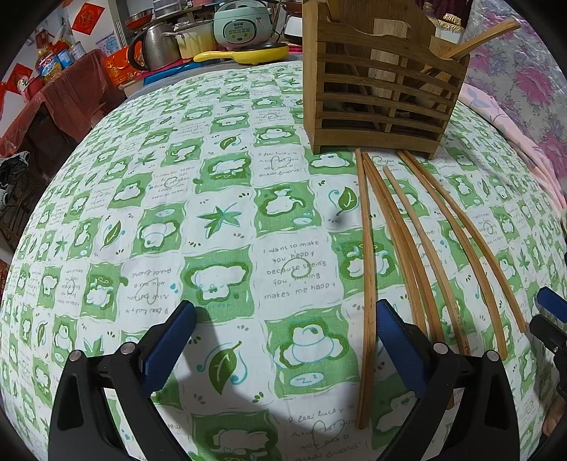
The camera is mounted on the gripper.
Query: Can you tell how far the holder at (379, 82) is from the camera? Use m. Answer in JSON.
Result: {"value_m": 0.124}
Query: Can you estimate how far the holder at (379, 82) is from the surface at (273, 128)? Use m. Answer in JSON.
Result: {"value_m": 0.117}
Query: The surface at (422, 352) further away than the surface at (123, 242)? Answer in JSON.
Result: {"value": false}
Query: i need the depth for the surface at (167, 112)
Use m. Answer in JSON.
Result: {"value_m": 0.253}
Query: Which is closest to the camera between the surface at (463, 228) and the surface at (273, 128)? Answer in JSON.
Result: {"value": "surface at (463, 228)"}
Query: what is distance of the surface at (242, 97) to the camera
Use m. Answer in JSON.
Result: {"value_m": 0.259}
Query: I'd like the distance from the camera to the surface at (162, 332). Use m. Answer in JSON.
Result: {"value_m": 0.076}
